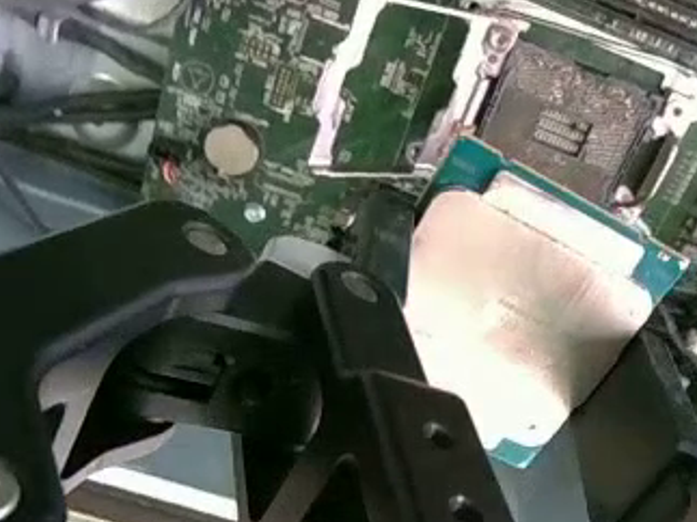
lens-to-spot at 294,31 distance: 0.32 meters.
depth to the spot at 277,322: 0.11 meters.
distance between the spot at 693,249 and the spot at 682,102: 0.06 meters.
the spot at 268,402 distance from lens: 0.11 meters.
